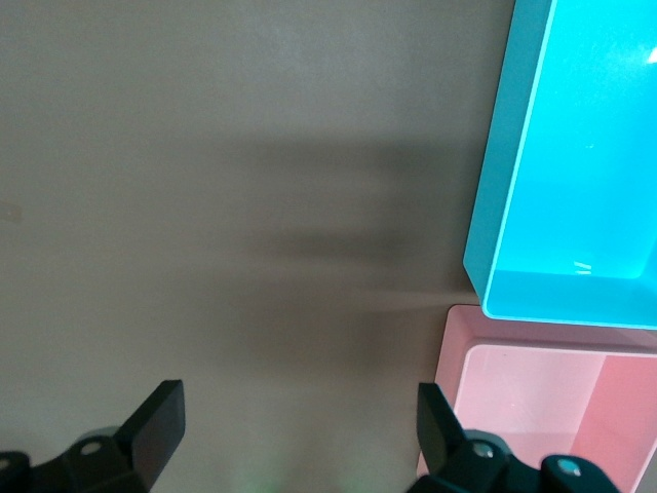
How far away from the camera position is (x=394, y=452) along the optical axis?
591mm

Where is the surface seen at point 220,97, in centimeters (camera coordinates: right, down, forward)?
(-11.6, -15.7, 41.2)

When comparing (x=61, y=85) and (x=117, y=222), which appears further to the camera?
(x=117, y=222)

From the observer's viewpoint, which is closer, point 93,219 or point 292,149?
point 292,149

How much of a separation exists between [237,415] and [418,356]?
0.884ft

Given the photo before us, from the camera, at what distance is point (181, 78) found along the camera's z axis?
406 mm

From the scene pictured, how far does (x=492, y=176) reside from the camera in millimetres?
399

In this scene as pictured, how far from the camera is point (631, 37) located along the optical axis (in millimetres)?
389

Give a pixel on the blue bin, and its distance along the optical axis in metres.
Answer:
(513, 184), 0.348 metres

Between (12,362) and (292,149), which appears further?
(12,362)

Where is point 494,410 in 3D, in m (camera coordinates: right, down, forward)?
(0.231, 0.229, 0.557)

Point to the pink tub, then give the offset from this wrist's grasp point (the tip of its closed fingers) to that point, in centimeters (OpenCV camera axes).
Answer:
(544, 402), offset (31.0, 15.6, 38.8)

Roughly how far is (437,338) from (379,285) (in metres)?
0.111

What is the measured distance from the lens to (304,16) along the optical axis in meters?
0.385

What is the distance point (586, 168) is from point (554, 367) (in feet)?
0.872

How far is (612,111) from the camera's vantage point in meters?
0.414

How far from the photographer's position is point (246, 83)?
407 mm

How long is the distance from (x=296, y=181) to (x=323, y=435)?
1.233 feet

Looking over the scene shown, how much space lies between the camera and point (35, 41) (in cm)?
39.5
